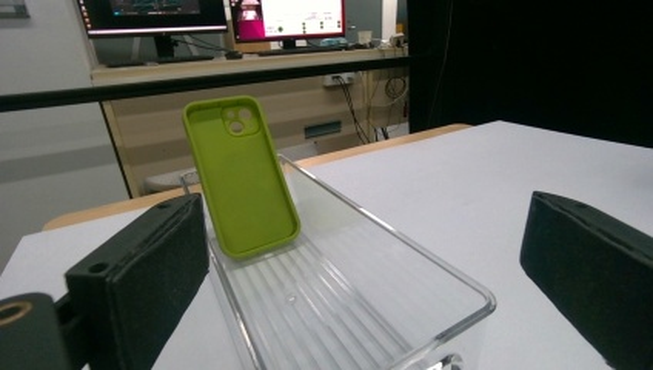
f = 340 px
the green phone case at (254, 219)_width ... 7 centimetres
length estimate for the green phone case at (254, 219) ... 15 centimetres
